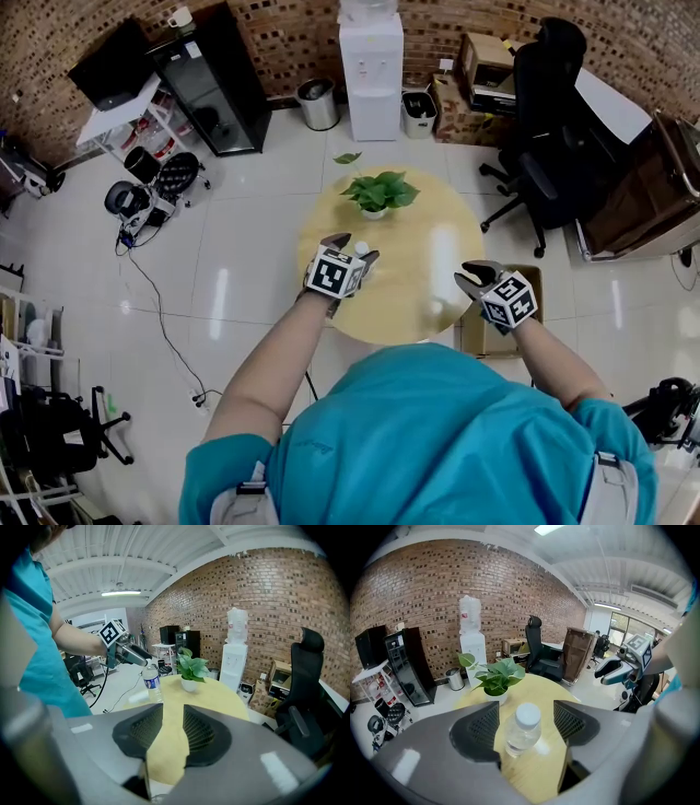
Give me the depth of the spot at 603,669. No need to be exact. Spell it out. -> two hundred six millimetres
